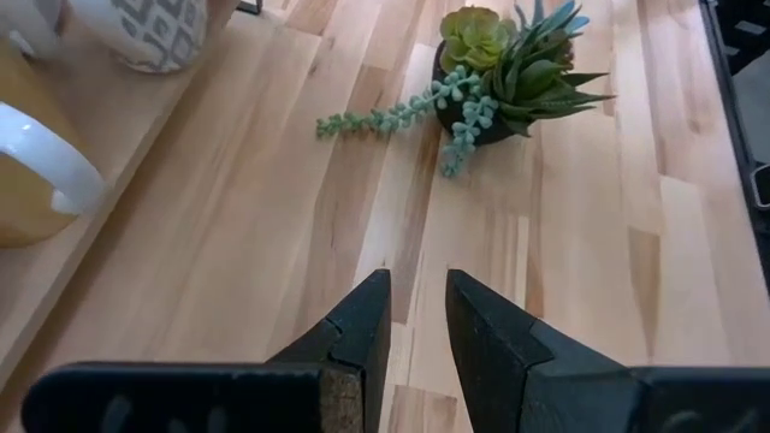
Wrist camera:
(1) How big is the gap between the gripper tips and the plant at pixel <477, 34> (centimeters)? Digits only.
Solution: 26.0
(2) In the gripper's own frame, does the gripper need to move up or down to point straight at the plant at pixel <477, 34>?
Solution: up
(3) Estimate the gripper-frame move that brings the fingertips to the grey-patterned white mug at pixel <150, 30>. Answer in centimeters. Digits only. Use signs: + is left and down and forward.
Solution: (15.4, -8.4, 16.2)
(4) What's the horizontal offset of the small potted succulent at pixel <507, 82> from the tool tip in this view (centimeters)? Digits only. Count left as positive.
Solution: -7.3
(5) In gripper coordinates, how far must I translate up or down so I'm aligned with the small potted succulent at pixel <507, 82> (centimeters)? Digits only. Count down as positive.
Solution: -5.3
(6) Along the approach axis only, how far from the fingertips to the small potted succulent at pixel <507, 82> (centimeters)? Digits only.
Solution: 19.4
